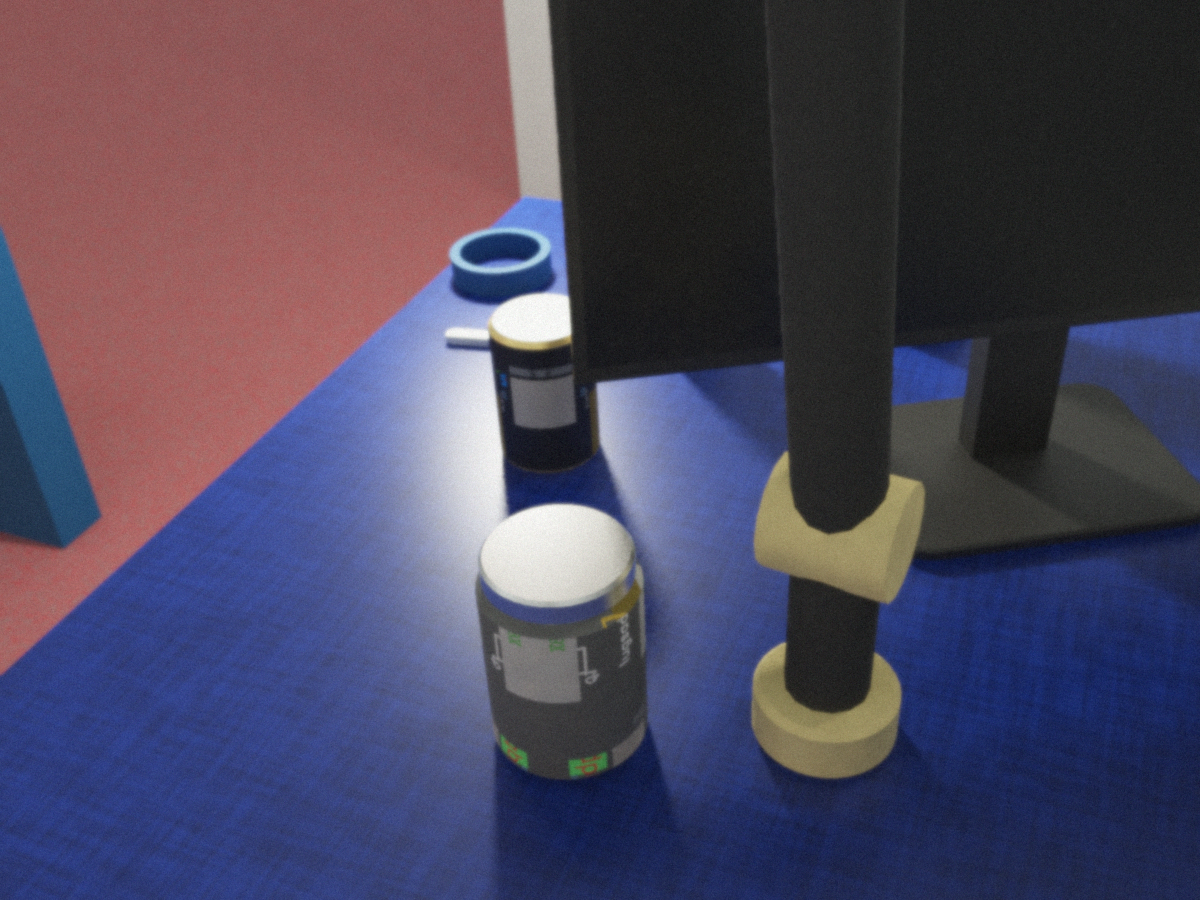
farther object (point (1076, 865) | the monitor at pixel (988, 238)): monitor at pixel (988, 238)
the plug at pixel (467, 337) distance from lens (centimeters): 104.8
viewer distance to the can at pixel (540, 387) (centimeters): 85.0
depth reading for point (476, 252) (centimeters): 118.1
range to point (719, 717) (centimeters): 69.7
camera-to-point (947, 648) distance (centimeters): 73.3
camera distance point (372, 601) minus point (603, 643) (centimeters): 18.1
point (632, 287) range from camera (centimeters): 74.3
